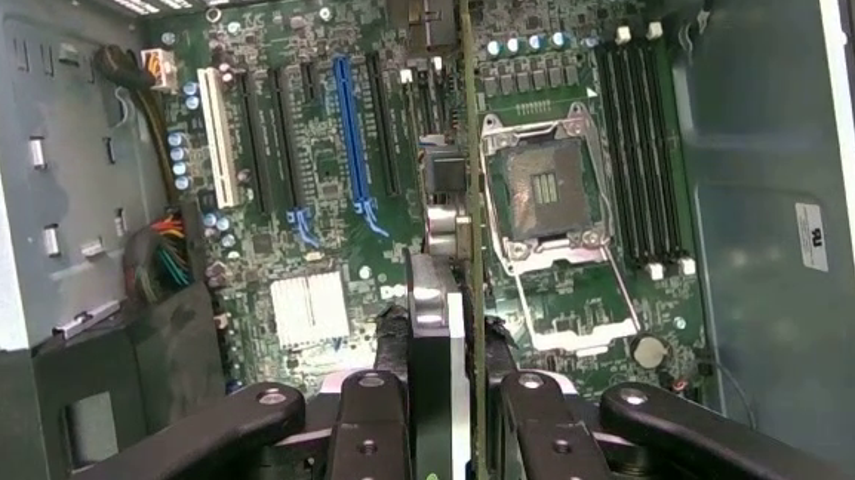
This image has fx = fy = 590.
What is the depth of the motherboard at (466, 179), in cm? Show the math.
True size ≈ 30.4 cm
Edges: (205, 227), (678, 141)
Size in the image = √((678 − 205)² + (227 − 141)²) = 481 px
Distance from the camera = focal length × true size / size in the image = 590 × 30.4 / 481 = 37.3 cm
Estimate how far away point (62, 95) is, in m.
0.273
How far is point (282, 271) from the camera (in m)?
0.368
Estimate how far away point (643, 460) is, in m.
0.096
